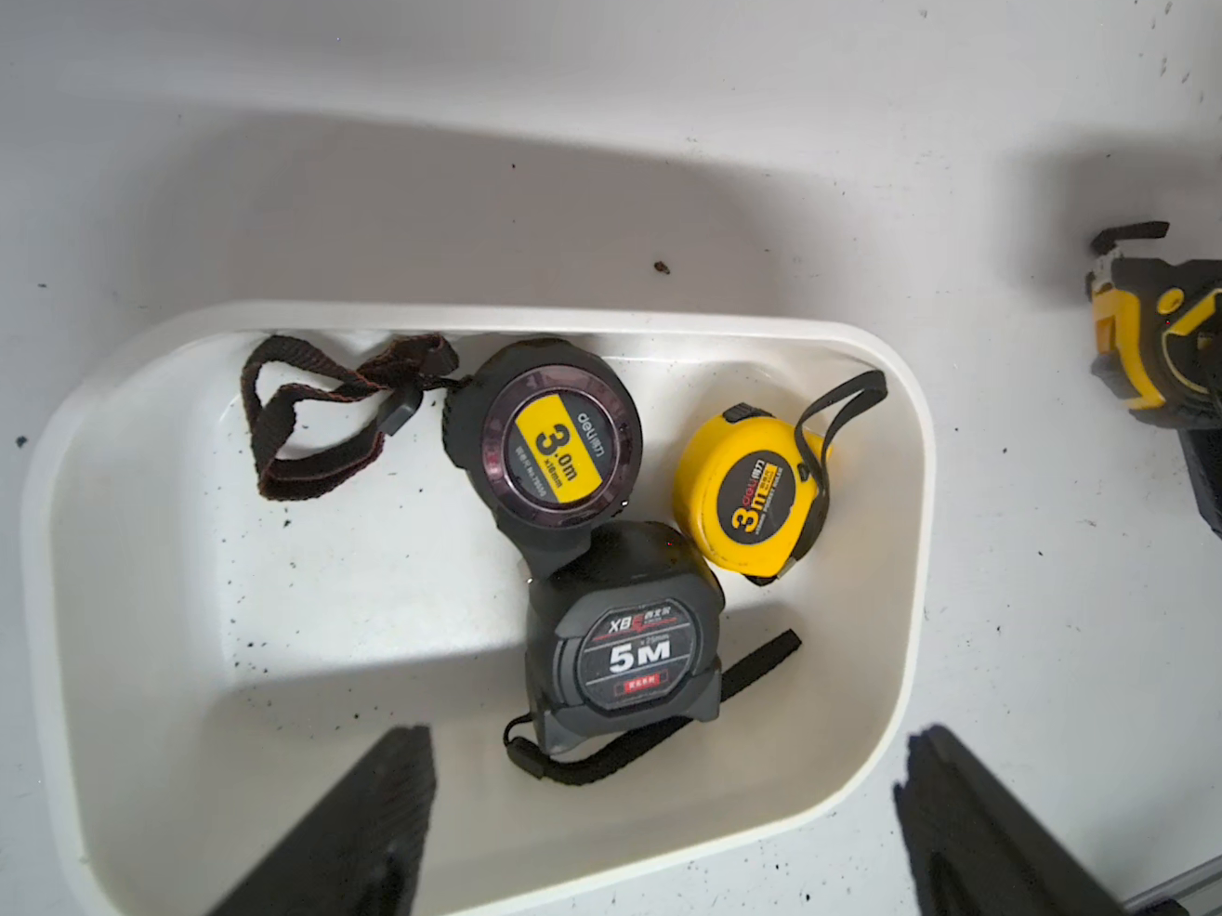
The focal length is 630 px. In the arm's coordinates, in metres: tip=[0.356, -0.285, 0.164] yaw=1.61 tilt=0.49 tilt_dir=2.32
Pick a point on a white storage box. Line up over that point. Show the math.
White storage box: at (221, 584)
Spot straight below the gripper: (538, 514)
Error right in the picture ≈ -0.096 m
Error up in the picture ≈ -0.022 m
Picture right, in the arm's axes = (cos(yaw), sin(yaw)) = (cos(1.61), sin(1.61)) = (-0.039, 0.999)
Picture up, in the arm's axes = (-sin(yaw), cos(yaw)) = (-0.999, -0.039)
Move = error right · picture right + error up · picture up = -0.096 · (-0.039, 0.999) + (-0.022) · (-0.999, -0.039) = (0.026, -0.095) m
Target = tip + move = (0.356, -0.285) + (0.026, -0.095) = (0.382, -0.380) m
Length of the move = √(0.026² + (-0.095)²) = 0.098 m
Lined up already (within 0.02 m)? 0.098 ≥ 0.02, so no
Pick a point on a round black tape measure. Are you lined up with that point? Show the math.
Round black tape measure: at (546, 451)
Spot straight below the gripper: (538, 514)
Error right in the picture ≈ 0.003 m
Error up in the picture ≈ 0.020 m
Picture right, in the arm's axes = (cos(yaw), sin(yaw)) = (cos(1.61), sin(1.61)) = (-0.039, 0.999)
Picture up, in the arm's axes = (-sin(yaw), cos(yaw)) = (-0.999, -0.039)
Move = error right · picture right + error up · picture up = 0.003 · (-0.039, 0.999) + 0.020 · (-0.999, -0.039) = (-0.020, 0.002) m
Target = tip + move = (0.356, -0.285) + (-0.020, 0.002) = (0.336, -0.283) m
Length of the move = √((-0.020)² + 0.002²) = 0.02010 m
Lined up (within 0.02 m)? 0.02010 ≥ 0.02, so no
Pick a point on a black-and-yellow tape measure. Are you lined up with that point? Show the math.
Black-and-yellow tape measure: at (1158, 333)
Spot straight below the gripper: (538, 514)
Error right in the picture ≈ 0.241 m
Error up in the picture ≈ 0.049 m
Picture right, in the arm's axes = (cos(yaw), sin(yaw)) = (cos(1.61), sin(1.61)) = (-0.039, 0.999)
Picture up, in the arm's axes = (-sin(yaw), cos(yaw)) = (-0.999, -0.039)
Move = error right · picture right + error up · picture up = 0.241 · (-0.039, 0.999) + 0.049 · (-0.999, -0.039) = (-0.058, 0.239) m
Target = tip + move = (0.356, -0.285) + (-0.058, 0.239) = (0.298, -0.046) m
Length of the move = √((-0.058)² + 0.239²) = 0.246 m
Lined up (within 0.02 m)? 0.246 ≥ 0.02, so no
